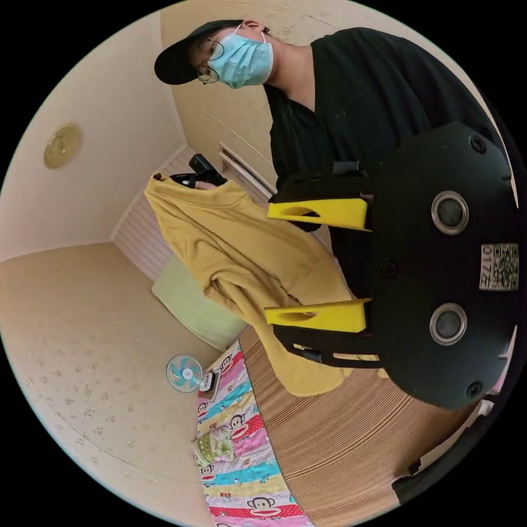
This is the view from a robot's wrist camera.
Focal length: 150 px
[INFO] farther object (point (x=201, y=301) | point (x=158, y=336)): point (x=201, y=301)
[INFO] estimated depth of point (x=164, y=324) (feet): 7
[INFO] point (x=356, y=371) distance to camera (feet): 2
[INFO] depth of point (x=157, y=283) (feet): 8
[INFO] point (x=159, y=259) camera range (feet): 9
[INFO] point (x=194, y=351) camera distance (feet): 7
